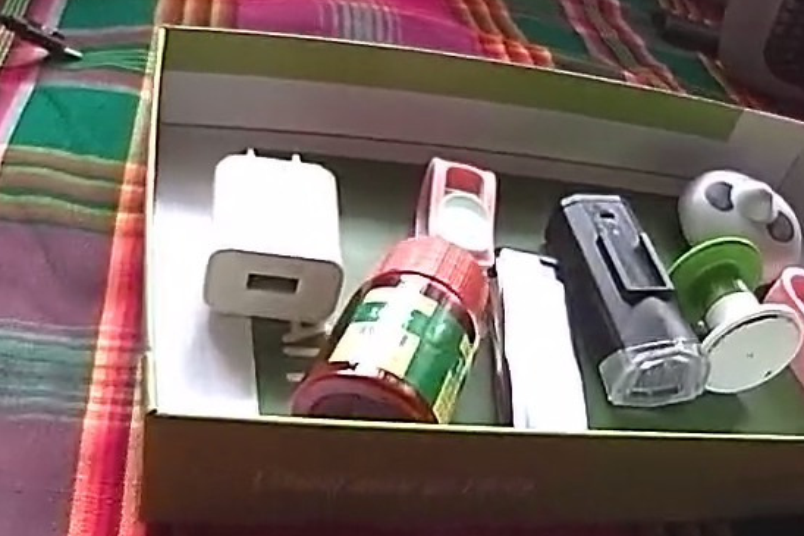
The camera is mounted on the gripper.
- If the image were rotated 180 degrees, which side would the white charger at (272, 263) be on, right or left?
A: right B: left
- A
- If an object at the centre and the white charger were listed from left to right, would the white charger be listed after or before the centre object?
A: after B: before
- B
